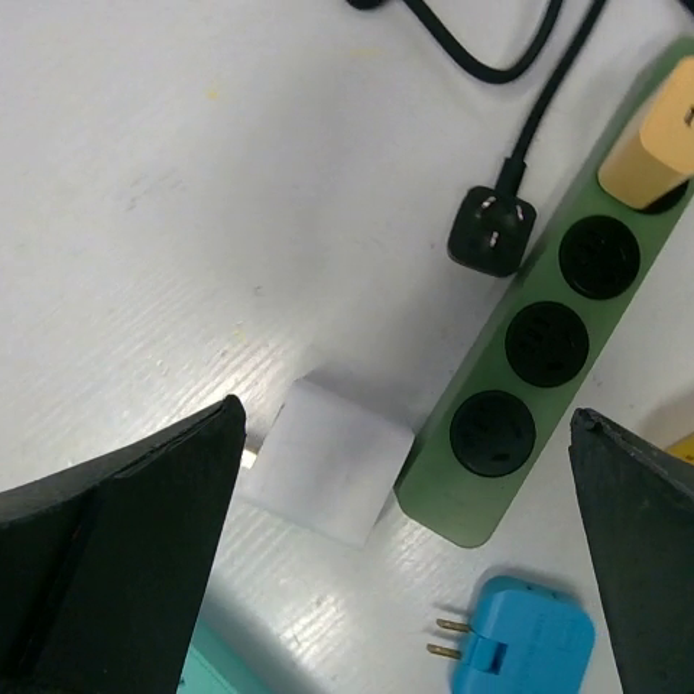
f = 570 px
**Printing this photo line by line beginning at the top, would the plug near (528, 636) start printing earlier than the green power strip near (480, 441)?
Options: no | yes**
no

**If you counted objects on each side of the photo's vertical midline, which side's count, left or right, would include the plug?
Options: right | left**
right

